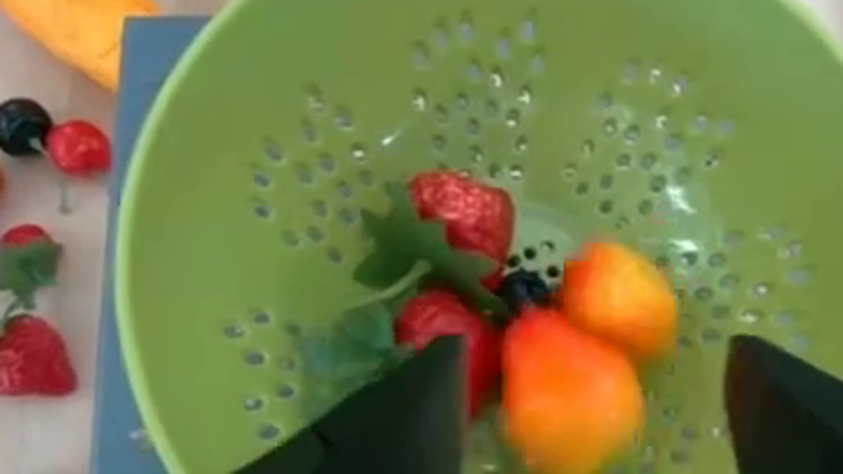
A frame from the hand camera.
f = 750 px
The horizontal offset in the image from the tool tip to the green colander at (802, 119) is 5.4 centimeters right.
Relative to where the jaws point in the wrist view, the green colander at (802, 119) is 2.0 centimeters up.
